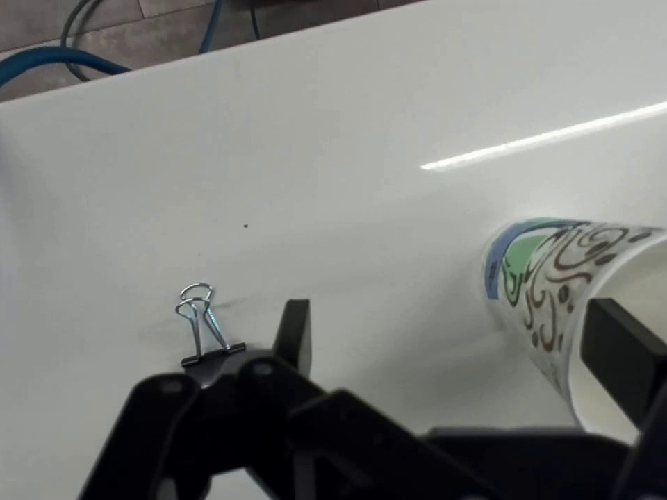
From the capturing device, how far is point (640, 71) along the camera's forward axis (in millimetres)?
262

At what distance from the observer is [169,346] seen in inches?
10.55

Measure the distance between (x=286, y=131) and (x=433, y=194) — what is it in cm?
8.2

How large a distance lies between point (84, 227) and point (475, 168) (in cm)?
19.7

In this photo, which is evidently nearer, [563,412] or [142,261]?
[142,261]

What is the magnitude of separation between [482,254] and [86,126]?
20.7cm

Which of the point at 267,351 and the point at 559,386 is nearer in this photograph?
the point at 559,386

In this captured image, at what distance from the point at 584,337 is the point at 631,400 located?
29mm

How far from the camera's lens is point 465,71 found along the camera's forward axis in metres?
0.254

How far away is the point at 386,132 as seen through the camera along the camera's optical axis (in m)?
0.256

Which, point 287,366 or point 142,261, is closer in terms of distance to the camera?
point 287,366

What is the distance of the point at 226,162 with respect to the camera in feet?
0.826

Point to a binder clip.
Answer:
(210, 355)

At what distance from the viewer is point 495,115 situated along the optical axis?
26.0 centimetres

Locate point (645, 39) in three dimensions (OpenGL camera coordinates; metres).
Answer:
(0.162, 0.109, -0.259)

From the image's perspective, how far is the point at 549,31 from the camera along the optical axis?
254 mm

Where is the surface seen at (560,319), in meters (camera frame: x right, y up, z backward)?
(0.079, -0.024, -0.173)

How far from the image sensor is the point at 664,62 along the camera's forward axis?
0.262 meters
